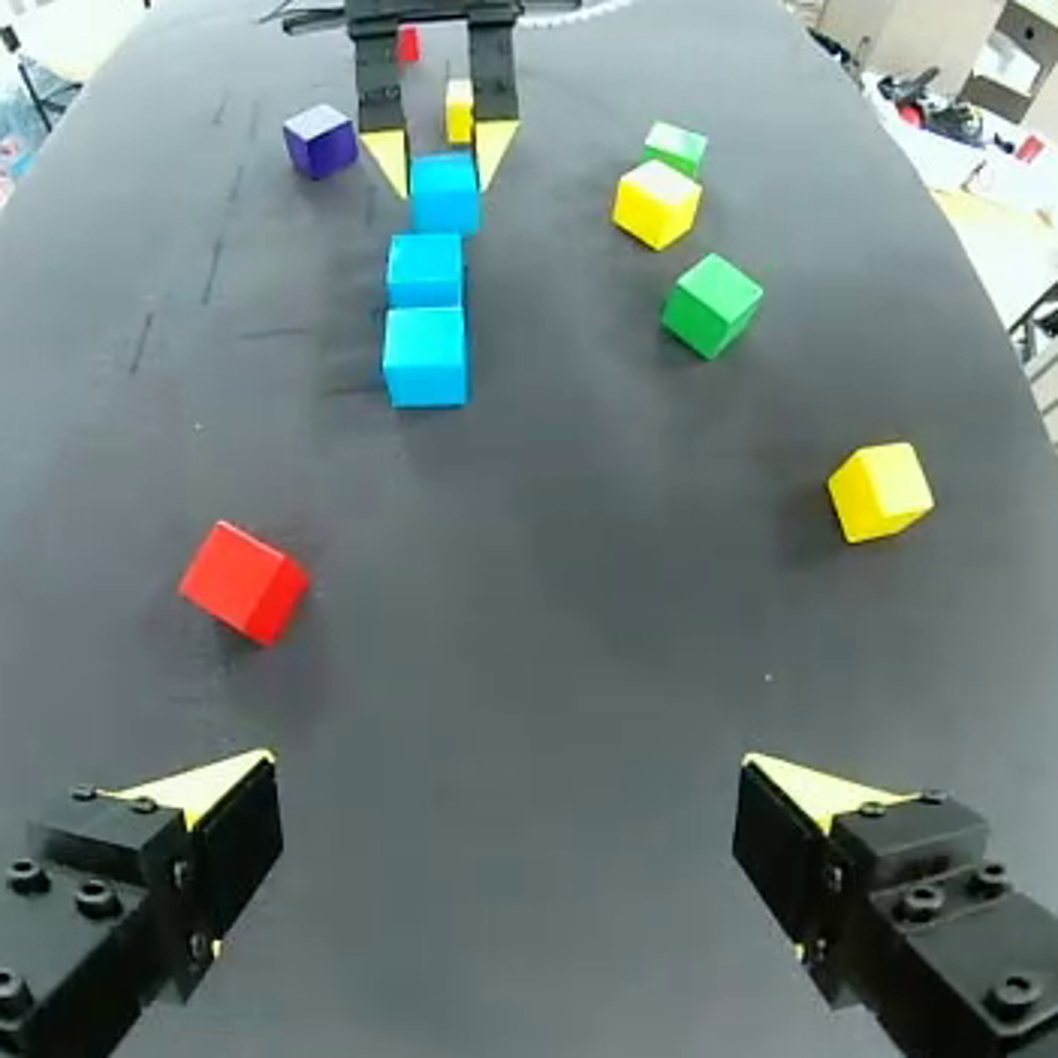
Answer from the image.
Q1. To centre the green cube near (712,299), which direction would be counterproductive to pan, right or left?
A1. left

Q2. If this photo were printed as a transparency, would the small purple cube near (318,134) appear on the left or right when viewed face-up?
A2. left

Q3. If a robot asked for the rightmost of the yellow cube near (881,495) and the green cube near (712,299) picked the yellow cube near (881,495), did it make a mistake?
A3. no

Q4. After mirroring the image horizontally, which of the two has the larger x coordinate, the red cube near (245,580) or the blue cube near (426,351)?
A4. the red cube

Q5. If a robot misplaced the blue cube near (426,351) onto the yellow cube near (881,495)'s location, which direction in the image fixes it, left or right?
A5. left

